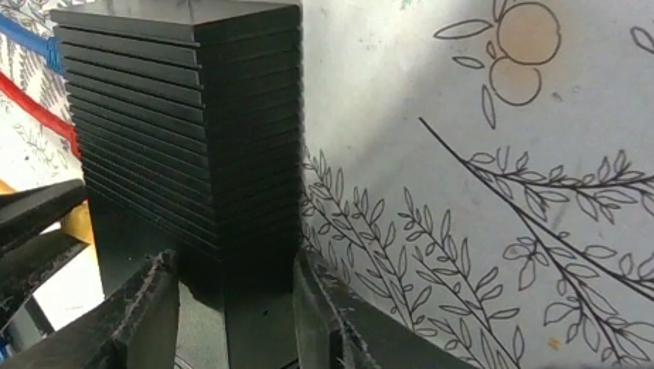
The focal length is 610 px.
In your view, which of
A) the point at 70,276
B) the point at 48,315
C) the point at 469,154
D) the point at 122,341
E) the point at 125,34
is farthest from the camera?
the point at 48,315

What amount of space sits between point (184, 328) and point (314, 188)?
50mm

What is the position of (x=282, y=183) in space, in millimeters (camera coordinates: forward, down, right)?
(140, 0, -11)

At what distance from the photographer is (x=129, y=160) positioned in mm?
149

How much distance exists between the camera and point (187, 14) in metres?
0.13

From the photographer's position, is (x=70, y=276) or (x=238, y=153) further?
(x=70, y=276)

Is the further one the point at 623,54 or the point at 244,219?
the point at 244,219

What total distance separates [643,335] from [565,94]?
0.130 feet

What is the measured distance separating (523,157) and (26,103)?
7.85 inches

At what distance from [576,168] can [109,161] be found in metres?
0.11

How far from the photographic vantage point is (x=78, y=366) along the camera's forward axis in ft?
0.24

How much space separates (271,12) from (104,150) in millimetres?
63

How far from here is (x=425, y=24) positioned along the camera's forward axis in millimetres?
111

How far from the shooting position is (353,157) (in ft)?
0.43

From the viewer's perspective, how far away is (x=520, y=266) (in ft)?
0.37

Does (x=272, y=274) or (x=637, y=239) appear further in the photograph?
(x=272, y=274)

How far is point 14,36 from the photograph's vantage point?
0.759ft

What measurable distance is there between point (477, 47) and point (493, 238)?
0.03m

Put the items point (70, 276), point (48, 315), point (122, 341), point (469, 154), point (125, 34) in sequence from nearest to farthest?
point (122, 341)
point (469, 154)
point (125, 34)
point (70, 276)
point (48, 315)

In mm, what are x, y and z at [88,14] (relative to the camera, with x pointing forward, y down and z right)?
(143, -42, -59)

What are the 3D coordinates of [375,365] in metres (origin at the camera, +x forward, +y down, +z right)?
(0.080, 0.023, 0.006)

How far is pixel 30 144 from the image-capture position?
0.27 meters

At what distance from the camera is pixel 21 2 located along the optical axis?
228mm
